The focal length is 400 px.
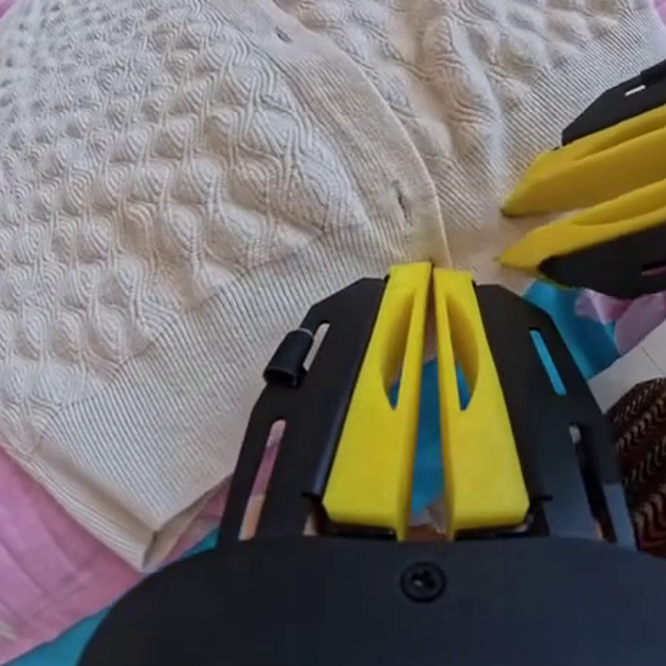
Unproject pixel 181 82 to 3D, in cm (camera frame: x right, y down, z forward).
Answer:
(-10.5, -15.0, 22.2)

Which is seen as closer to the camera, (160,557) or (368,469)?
(368,469)

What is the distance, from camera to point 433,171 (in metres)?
0.186

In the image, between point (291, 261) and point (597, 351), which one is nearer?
point (291, 261)

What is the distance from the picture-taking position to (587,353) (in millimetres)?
241

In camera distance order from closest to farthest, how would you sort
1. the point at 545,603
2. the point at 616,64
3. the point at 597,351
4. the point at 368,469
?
the point at 545,603
the point at 368,469
the point at 616,64
the point at 597,351

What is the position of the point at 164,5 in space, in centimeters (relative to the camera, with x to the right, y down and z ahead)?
(-15.9, -25.5, 25.6)

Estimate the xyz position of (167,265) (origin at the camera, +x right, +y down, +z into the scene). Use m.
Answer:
(-0.089, -0.033, 0.210)

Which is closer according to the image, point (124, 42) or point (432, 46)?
point (432, 46)

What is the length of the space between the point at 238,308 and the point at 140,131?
0.136 metres

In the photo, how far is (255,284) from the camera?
19.9 cm

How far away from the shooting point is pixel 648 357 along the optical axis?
735 millimetres

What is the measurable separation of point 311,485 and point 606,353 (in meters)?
0.258

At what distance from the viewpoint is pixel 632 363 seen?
0.747m

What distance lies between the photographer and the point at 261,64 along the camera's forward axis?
20.5 cm

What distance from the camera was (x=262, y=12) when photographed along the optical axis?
0.225 metres

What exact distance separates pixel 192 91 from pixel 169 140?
1.37 inches

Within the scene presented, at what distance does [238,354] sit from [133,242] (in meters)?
0.090

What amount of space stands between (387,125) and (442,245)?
6.9cm

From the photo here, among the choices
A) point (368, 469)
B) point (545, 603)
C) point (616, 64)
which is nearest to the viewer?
point (545, 603)

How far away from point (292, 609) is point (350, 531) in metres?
0.019

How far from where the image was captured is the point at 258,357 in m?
0.203

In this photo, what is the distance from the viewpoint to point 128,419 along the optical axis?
0.205 m
